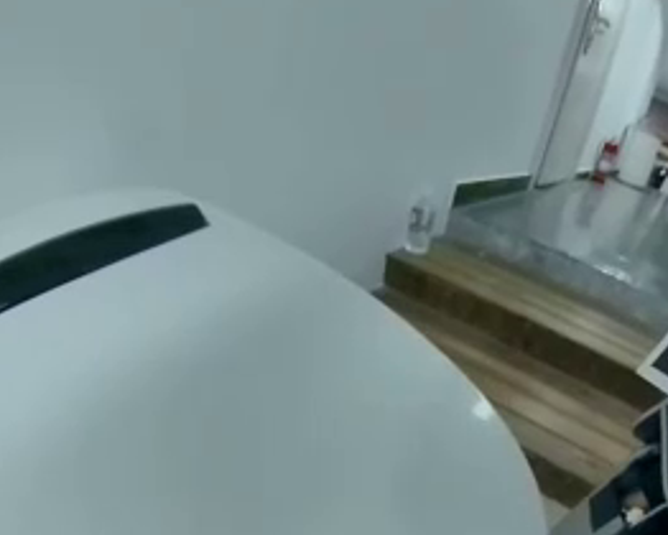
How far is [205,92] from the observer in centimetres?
63.6

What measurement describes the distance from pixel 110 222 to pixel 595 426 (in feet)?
3.165

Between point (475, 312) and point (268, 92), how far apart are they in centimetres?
74.9

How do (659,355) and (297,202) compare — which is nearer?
(659,355)

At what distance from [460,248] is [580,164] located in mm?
2106

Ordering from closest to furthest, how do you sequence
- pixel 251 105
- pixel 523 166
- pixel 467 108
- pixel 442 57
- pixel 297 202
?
pixel 251 105, pixel 297 202, pixel 442 57, pixel 467 108, pixel 523 166

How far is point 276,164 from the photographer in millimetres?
794

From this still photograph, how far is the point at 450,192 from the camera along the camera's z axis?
1.359 meters

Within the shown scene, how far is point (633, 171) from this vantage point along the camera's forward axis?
142.55 inches

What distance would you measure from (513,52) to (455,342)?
3.755 feet

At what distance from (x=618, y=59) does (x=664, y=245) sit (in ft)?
5.577

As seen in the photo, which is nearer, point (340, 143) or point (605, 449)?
point (605, 449)

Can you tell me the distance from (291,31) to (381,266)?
700 millimetres

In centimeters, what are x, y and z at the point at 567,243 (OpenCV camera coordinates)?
(83.8, -12.6, 126.5)

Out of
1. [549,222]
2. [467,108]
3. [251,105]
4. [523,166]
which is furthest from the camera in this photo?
[523,166]

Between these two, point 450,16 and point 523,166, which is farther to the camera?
point 523,166

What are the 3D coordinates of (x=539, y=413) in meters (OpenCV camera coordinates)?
(0.458, 0.320, 0.735)

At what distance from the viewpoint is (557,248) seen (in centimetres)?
119.3

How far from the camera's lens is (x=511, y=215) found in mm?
1493

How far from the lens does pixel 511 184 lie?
5.849 feet

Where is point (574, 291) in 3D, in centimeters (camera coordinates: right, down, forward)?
(77.3, 4.7, 109.8)

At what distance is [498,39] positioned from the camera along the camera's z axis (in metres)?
1.217

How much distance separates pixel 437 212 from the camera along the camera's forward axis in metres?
1.343
